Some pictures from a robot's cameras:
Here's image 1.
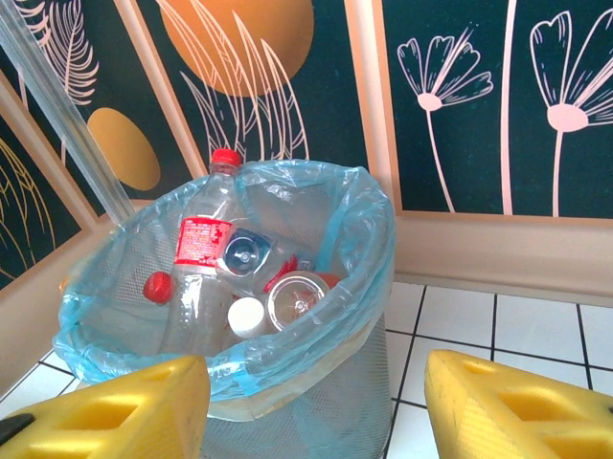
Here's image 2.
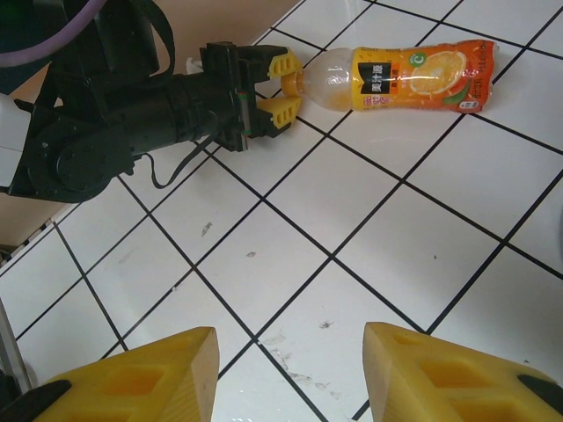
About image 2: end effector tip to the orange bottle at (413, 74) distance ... 30.1cm
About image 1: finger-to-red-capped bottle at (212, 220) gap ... 28.7cm
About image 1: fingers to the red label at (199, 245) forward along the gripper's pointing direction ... 24.1cm
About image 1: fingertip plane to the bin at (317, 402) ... 12.1cm
